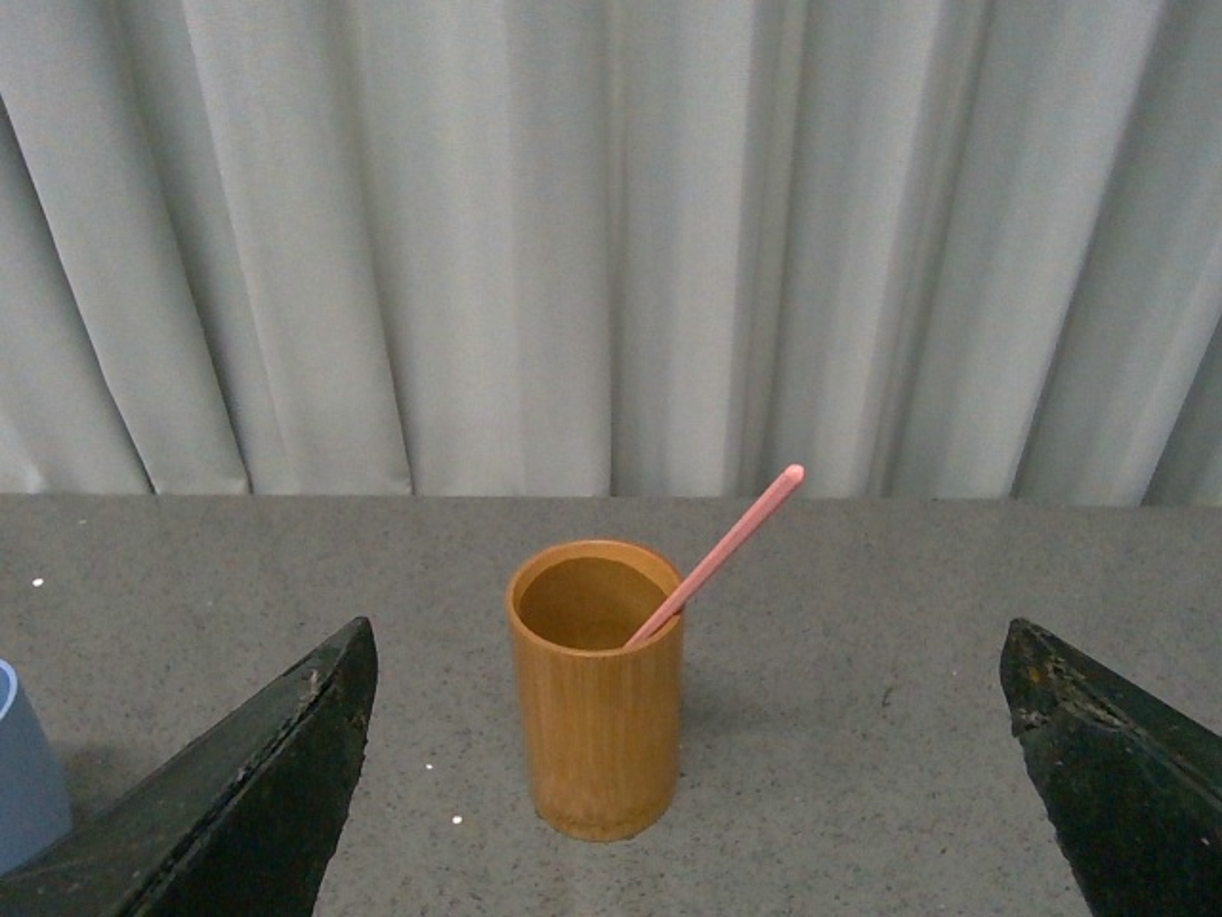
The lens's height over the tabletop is 35.3cm.
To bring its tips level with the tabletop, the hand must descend 28.3cm.
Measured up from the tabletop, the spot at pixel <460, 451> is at 3.5cm.
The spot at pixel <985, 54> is 33.5cm above the tabletop.
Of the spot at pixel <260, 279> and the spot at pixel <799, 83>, the spot at pixel <260, 279> is lower.
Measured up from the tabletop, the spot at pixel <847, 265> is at 19.1cm.
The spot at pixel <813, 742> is 0.0cm above the tabletop.
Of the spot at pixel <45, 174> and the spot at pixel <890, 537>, the spot at pixel <45, 174> is higher.
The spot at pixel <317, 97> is 31.0cm above the tabletop.
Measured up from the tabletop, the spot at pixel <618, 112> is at 29.7cm.
